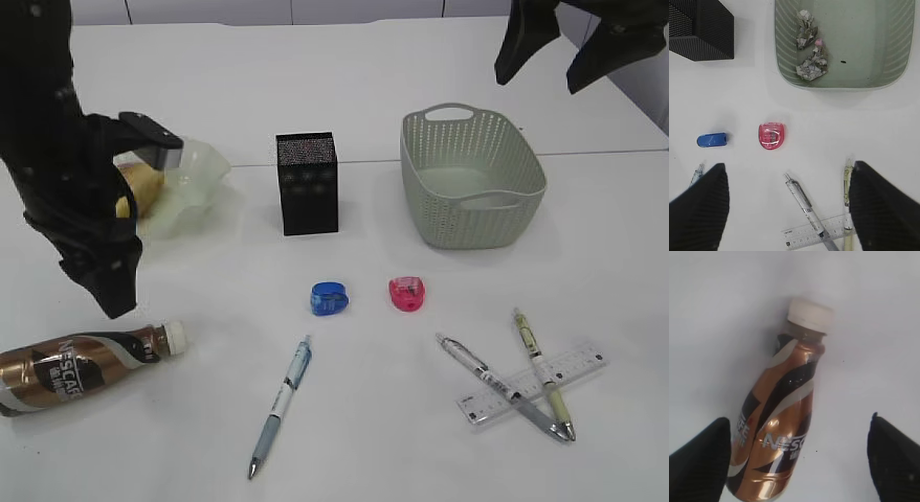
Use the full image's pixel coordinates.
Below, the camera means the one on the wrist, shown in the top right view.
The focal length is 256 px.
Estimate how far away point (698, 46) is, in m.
0.349
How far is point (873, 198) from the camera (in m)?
0.091
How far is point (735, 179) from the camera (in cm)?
40.3
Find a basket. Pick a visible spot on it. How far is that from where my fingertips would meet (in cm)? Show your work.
Where the fingertips would meet: pixel (787, 169), depth ≈ 12.1 cm
Basket: pixel (897, 52), depth ≈ 32.4 cm
Ahead = object depth − fingertip depth = 32.4 − 12.1 = 20.3 cm
Right of the fingertips ≈ 13.6 cm
Down from the fingertips ≈ -10.4 cm
Distance = √(ahead² + right² + down²) = √(20.3² + 13.6² + (-10.4)²) = 26.6 cm
